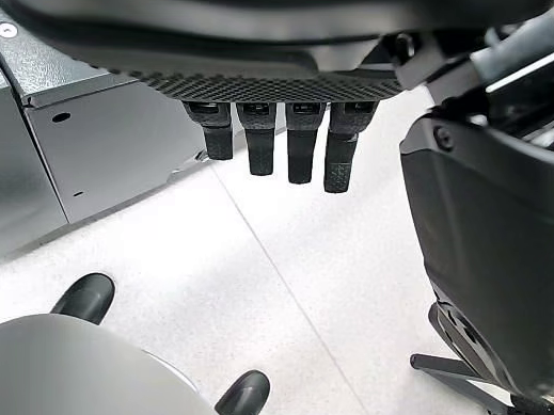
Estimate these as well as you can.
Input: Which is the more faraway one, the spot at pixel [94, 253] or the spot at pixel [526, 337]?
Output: the spot at pixel [94, 253]
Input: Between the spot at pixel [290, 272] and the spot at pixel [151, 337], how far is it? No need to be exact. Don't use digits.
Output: twenty-eight centimetres
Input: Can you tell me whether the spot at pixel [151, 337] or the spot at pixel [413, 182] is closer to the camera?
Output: the spot at pixel [413, 182]
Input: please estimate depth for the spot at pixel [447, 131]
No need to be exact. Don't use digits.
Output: six centimetres
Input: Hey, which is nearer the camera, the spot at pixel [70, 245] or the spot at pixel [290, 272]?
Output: the spot at pixel [70, 245]
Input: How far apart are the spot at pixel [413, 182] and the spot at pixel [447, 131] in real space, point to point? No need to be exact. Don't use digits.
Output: two centimetres
